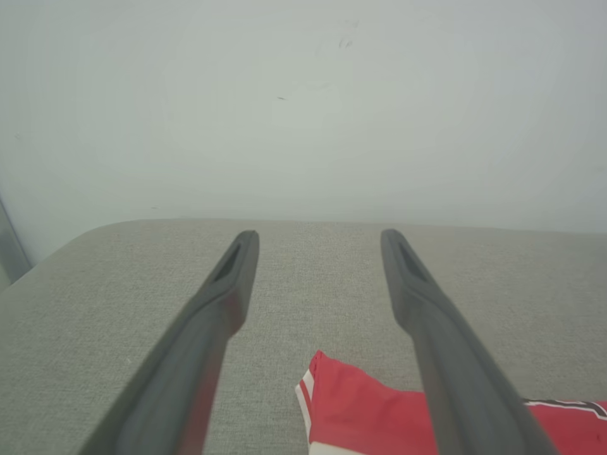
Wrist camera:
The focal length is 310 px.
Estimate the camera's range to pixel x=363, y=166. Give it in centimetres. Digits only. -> 60.1
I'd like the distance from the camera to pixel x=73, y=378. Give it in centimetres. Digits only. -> 25.5
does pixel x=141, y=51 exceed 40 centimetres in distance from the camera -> yes
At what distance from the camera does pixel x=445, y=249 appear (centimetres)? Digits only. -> 40.2
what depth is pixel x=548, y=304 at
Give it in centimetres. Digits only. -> 30.5
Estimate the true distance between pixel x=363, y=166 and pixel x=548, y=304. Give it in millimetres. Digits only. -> 385
